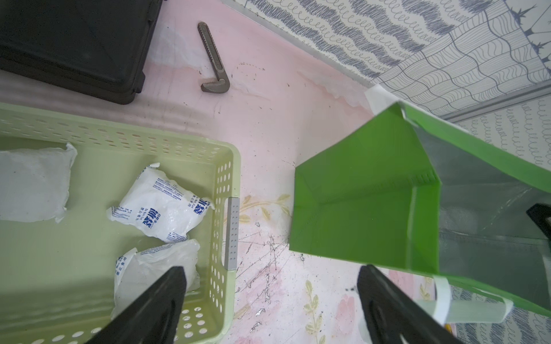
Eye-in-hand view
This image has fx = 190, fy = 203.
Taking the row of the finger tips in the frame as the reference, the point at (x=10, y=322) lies below it.
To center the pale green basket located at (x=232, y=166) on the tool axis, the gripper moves 2.0 inches left and 1.0 inches down.
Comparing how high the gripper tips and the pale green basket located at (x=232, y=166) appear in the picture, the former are lower.
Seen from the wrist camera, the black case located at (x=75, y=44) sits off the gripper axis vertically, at 4.2 inches up.
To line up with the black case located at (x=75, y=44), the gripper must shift left.
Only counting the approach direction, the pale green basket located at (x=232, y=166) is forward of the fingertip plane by 6.6 inches.
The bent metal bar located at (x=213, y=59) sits 13.5 inches from the camera.
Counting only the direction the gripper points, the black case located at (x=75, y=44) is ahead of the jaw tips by 7.2 inches.
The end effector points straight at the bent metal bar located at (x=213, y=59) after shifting 4.1 inches left and 3.7 inches up.
